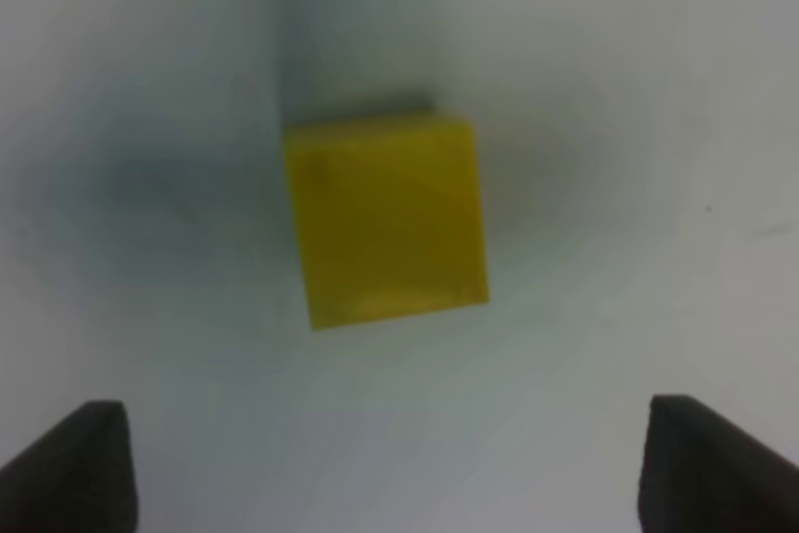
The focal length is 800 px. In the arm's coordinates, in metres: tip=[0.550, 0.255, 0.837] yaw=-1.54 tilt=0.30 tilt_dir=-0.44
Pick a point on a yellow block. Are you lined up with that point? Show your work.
Yellow block: at (382, 187)
Going straight down, the gripper lands at: (365, 332)
Offset right in the picture ≈ 0.002 m
Offset up in the picture ≈ 0.033 m
Picture right, in the arm's axes = (cos(yaw), sin(yaw)) = (cos(-1.54), sin(-1.54)) = (0.031, -1.000)
Picture up, in the arm's axes = (-sin(yaw), cos(yaw)) = (1.000, 0.031)
Move = offset right × picture right + offset up × picture up = 0.002 × (0.031, -1.000) + 0.033 × (1.000, 0.031) = (0.033, -0.001) m
Target = tip + move = (0.550, 0.255) + (0.033, -0.001) = (0.583, 0.254) m
Length of the move = √(0.033² + (-0.001)²) = 0.033 m
Lined up (within 0.02 m)? 0.033 ≥ 0.02, so no
